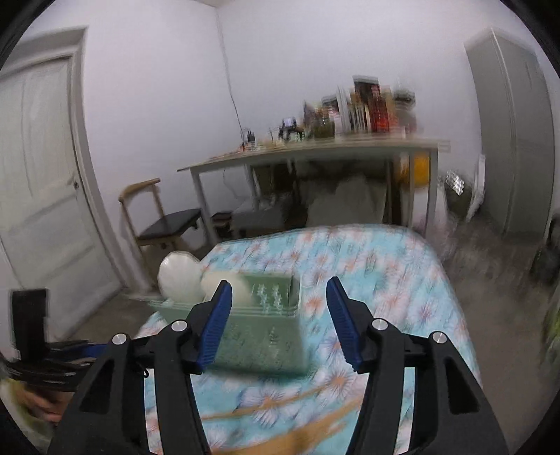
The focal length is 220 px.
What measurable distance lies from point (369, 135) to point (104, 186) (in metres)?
1.619

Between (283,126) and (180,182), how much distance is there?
3.077 ft

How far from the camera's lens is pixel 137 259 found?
4.200 ft

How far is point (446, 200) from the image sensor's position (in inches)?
50.59

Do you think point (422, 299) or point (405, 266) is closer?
point (422, 299)

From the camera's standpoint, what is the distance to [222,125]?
199.1 centimetres

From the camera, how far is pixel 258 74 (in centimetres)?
183.2

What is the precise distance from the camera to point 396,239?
0.481 m

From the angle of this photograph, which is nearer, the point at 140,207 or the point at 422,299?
the point at 422,299

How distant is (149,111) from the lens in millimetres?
1239

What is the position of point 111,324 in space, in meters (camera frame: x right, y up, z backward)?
(-1.100, -0.616, -1.009)

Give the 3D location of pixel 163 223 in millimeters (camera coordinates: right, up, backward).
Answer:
(-755, 54, -1287)

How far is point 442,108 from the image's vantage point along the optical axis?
1282mm

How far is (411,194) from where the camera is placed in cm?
112.5

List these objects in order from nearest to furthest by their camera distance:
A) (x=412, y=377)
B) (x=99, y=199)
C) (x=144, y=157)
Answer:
(x=412, y=377) → (x=99, y=199) → (x=144, y=157)

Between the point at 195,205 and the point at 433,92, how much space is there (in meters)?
2.413

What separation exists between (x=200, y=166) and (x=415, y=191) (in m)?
1.407

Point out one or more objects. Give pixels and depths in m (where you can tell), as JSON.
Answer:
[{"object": "pale green perforated utensil basket", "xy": [266, 336], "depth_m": 0.209}, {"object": "white door", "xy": [39, 182]}]
